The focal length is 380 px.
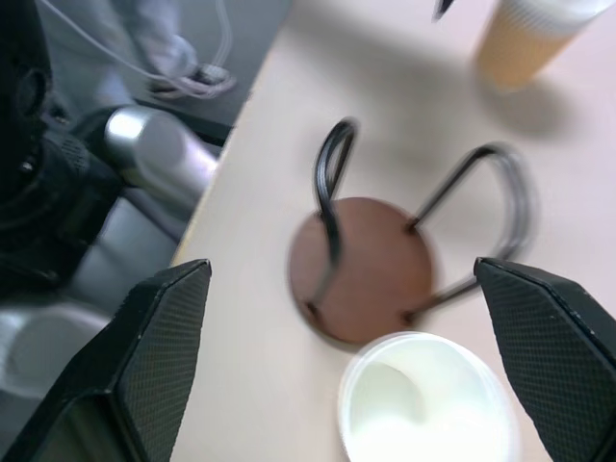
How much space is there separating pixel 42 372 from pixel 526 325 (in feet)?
1.368

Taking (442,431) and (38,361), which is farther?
(38,361)

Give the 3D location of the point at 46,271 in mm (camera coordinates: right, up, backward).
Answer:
(-242, -39, -356)

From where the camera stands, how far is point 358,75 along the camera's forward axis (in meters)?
0.336

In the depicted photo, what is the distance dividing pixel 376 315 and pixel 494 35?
241mm

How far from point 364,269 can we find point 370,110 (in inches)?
5.61

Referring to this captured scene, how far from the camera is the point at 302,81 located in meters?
0.329

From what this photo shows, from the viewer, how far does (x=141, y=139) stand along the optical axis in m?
0.406

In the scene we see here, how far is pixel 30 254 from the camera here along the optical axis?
335mm

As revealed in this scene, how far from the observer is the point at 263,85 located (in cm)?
32.4

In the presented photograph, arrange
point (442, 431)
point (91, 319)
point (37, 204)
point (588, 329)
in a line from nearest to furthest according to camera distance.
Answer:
1. point (588, 329)
2. point (442, 431)
3. point (37, 204)
4. point (91, 319)

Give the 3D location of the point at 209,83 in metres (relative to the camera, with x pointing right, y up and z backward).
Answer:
(-0.267, 0.419, -1.078)

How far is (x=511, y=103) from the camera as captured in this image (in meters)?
0.342

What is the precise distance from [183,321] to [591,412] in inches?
3.01

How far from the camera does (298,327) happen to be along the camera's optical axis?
0.256 meters

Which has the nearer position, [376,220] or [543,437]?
[543,437]

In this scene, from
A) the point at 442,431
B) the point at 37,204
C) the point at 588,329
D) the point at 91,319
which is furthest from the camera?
the point at 91,319

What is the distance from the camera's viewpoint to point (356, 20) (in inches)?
14.09

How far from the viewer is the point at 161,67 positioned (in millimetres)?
999

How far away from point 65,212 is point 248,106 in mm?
195

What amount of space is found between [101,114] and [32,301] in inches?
8.19

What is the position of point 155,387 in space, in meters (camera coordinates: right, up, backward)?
(-0.026, -0.028, -0.067)

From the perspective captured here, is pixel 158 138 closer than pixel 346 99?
No
